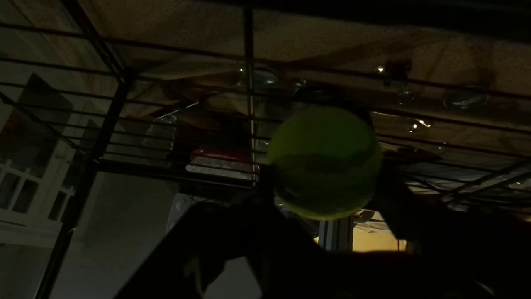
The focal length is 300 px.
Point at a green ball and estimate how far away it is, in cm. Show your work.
Position in the image: (325, 162)
Edge pixels: (308, 218), (337, 107)
Size in the image = sqrt((337 - 308)^2 + (218 - 107)^2) = 115 px
Physical size: about 6.2 cm
Distance from the camera = focal length * physical size / size in the image = 300 * 6.2 / 115 = 16.2 cm
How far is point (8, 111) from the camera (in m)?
1.71
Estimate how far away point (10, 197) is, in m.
1.78
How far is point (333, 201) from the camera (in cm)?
15.4
